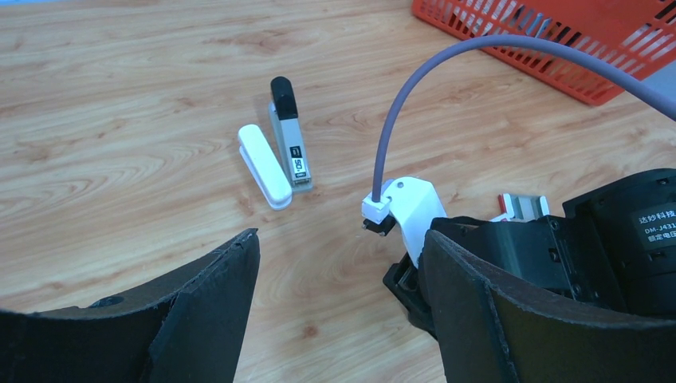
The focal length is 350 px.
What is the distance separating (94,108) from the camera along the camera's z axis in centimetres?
45.5

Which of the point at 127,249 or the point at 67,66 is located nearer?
the point at 127,249

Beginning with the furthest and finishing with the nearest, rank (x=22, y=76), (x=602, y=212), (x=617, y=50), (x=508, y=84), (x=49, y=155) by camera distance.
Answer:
(x=508, y=84) > (x=617, y=50) > (x=22, y=76) > (x=49, y=155) > (x=602, y=212)

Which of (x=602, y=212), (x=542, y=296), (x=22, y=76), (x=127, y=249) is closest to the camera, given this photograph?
(x=542, y=296)

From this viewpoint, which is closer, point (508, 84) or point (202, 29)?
point (202, 29)

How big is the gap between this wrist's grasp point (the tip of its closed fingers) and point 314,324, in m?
0.267

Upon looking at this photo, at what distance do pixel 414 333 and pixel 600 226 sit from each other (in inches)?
9.96

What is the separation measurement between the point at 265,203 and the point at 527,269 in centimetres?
32.5

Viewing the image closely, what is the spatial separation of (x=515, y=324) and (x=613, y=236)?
161mm

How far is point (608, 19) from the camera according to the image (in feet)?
1.581

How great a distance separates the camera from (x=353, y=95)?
0.536 metres

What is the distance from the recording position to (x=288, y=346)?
369 mm

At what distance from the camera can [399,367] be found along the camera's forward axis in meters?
0.377

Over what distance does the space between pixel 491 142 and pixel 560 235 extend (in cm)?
36.8

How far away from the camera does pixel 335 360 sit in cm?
37.0

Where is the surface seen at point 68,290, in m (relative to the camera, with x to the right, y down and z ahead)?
(-0.290, 0.100, 0.359)

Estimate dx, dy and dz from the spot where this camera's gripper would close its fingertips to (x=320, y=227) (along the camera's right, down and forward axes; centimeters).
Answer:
(-2.9, 2.3, 28.4)

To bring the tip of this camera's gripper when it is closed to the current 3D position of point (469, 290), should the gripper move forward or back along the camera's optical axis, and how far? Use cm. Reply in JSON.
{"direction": "back", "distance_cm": 5.4}

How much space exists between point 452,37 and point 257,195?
1.538 feet

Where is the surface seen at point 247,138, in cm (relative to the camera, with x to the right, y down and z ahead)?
(-11.7, -6.8, 41.6)

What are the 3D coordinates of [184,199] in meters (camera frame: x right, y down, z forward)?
(-0.196, 0.005, 0.421)

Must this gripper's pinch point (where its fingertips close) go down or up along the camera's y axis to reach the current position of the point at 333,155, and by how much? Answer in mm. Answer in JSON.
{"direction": "up", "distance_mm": 72}

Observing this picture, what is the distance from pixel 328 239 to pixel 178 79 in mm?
321

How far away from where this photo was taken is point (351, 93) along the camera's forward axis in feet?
1.761

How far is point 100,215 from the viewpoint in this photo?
39.7 cm

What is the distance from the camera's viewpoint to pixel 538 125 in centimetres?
57.1

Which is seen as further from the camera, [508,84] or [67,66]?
[508,84]
